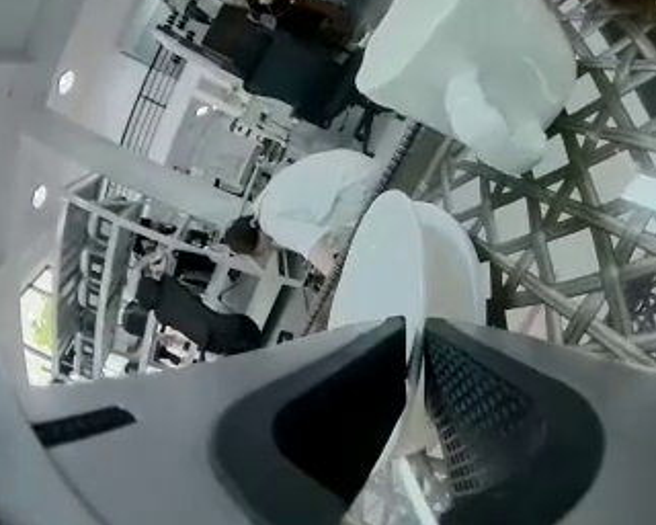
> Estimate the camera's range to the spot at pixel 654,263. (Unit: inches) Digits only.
3
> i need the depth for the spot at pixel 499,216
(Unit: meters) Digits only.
0.16
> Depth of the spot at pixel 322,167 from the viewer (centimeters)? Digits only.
135
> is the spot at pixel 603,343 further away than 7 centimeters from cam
Yep.
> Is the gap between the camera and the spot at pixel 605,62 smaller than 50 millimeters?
Nope.
